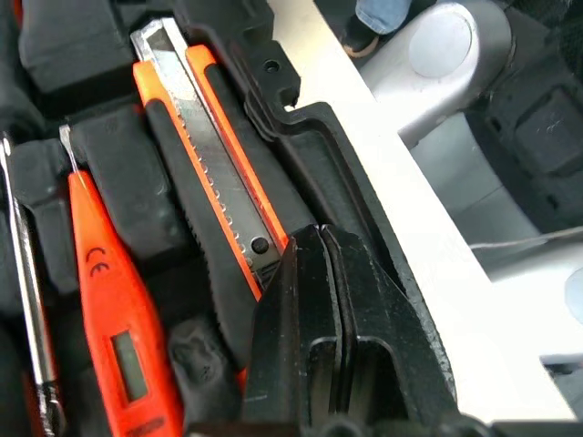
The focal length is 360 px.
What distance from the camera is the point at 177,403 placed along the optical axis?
86 mm

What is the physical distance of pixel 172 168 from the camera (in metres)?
0.107

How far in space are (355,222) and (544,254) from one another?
0.238 metres

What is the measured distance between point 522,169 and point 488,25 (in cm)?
11.5

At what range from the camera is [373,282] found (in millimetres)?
71

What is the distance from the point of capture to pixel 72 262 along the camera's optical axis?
0.325 feet

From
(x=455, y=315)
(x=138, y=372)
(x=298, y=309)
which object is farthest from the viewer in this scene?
(x=455, y=315)

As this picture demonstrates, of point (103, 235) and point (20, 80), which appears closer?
point (103, 235)

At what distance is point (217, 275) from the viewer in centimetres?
9.8

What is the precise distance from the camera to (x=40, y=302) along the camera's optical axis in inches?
3.82

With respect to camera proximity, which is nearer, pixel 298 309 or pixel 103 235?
pixel 298 309

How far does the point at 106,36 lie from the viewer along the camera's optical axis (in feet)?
0.405

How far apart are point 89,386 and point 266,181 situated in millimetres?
74

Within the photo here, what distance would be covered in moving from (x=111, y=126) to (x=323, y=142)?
6.5cm

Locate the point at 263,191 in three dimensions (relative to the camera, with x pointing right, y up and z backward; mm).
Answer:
(-8, 8, -107)

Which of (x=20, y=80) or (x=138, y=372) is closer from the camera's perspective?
(x=138, y=372)

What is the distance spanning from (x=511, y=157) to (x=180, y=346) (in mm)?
299

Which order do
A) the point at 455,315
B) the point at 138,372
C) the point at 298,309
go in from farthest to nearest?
1. the point at 455,315
2. the point at 138,372
3. the point at 298,309

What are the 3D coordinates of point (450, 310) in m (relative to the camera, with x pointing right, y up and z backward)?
(0.050, -0.029, -0.112)

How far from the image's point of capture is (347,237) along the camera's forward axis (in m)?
0.094

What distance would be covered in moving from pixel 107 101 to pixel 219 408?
113mm

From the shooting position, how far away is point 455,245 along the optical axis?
120 mm

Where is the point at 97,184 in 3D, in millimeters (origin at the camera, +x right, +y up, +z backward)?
(-57, 10, -105)
